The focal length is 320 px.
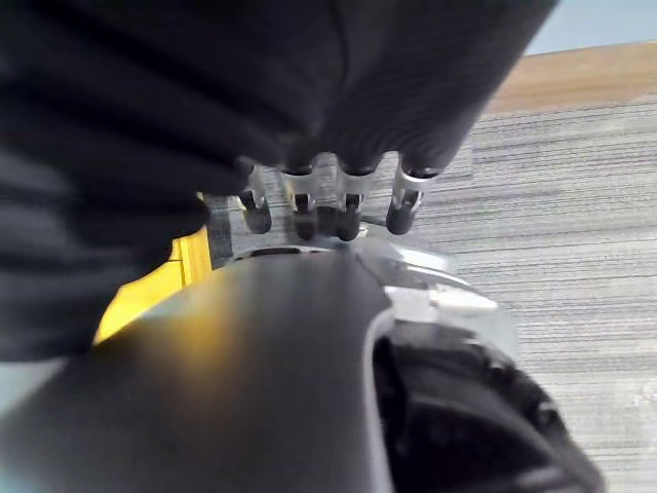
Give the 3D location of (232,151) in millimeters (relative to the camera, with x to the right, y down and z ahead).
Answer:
(-17, -23, 67)

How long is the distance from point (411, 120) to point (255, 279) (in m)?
0.06

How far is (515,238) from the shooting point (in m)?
0.62

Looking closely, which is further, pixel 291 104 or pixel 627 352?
pixel 627 352

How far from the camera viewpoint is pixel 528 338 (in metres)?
0.64

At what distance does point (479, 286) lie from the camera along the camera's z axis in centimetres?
63.8

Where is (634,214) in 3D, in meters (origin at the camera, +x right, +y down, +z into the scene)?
(0.587, -0.088, 0.587)

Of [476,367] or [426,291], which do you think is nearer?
[476,367]

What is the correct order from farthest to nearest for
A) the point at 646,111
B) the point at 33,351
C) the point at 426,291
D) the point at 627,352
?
the point at 627,352 → the point at 646,111 → the point at 426,291 → the point at 33,351

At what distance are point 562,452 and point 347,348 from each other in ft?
0.14

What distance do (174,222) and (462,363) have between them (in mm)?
69

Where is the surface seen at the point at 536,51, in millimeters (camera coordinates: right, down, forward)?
(324, -305, 469)

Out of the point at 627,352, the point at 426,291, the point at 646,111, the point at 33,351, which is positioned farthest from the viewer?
the point at 627,352

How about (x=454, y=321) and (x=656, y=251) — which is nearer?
(x=454, y=321)

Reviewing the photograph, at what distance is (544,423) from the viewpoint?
0.223 ft

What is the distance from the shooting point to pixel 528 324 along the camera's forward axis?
24.92 inches

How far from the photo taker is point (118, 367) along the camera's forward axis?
61mm

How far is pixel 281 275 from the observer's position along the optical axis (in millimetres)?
89

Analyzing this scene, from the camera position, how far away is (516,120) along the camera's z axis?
59.9cm

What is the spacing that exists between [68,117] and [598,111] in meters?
0.80

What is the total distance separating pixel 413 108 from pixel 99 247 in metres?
0.07

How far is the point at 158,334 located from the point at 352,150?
6.7 centimetres

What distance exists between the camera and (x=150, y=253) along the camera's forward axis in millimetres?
66
